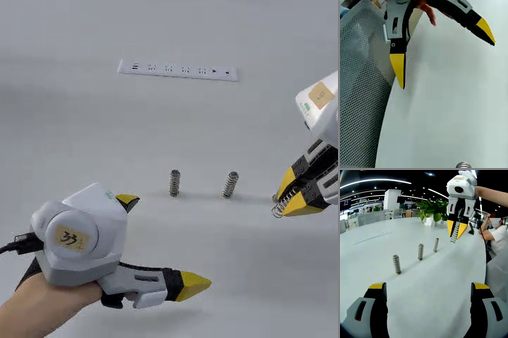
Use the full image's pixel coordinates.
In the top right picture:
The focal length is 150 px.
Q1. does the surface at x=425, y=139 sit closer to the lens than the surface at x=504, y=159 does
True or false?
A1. False

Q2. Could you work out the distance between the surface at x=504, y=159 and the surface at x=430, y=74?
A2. 0.197 metres

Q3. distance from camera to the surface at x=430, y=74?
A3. 0.283 metres

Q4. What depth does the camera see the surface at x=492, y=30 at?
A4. 0.297 metres

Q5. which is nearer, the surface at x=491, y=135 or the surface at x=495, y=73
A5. The surface at x=491, y=135

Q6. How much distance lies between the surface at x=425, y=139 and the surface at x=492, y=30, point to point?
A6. 0.268 metres

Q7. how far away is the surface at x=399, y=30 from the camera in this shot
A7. 0.198 metres

